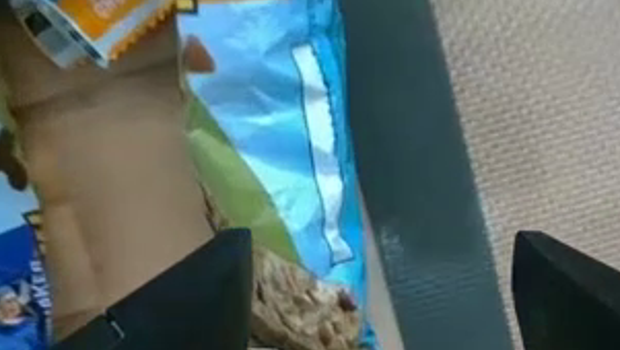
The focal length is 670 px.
Please tell me the depth of the surface at x=207, y=173 as seen from the camera. Roughly is fine.
Answer: About 13 centimetres
Guess how far the surface at x=178, y=204 is from the lens. Roughly is fine.
Answer: About 15 centimetres
how about the surface at x=25, y=262, is it farther than 22 centimetres from the camera
True or false?
Answer: False
Estimate the true distance between the surface at x=237, y=155 and the surface at x=215, y=291. Roughly is fine.
Answer: About 5 centimetres
the depth at the surface at x=266, y=239? Roughly is fine.
Answer: About 13 centimetres
Please tell me whether the surface at x=277, y=27 or the surface at x=215, y=291 is farther from the camera.
Answer: The surface at x=277, y=27
what's the real distance the surface at x=207, y=173 to the surface at x=25, y=262
Roughly is fine.
Answer: About 4 centimetres
Let me check the distance from the surface at x=266, y=239 to the surface at x=277, y=27. Roughly is fine.
Answer: About 4 centimetres
